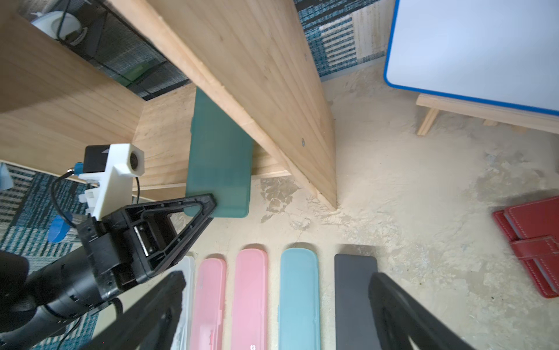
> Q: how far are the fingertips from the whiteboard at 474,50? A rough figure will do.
35 centimetres.
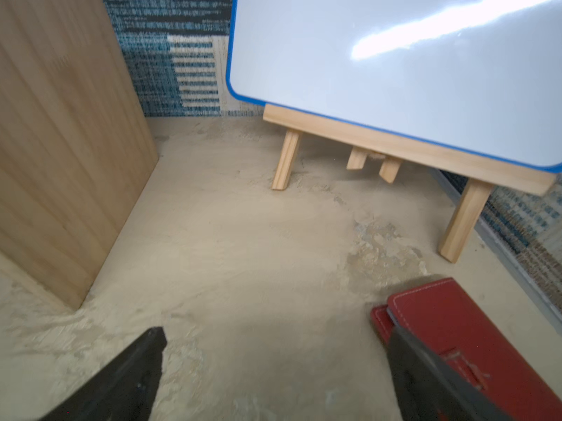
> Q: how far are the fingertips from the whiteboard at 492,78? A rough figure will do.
22 centimetres.
